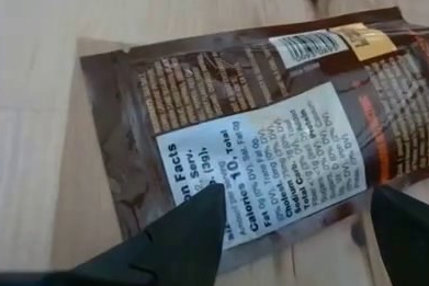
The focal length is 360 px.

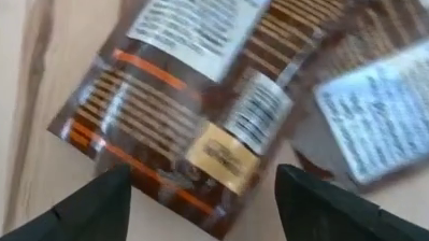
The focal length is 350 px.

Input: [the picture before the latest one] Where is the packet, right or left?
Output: Right.
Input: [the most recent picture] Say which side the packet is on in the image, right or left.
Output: Right.
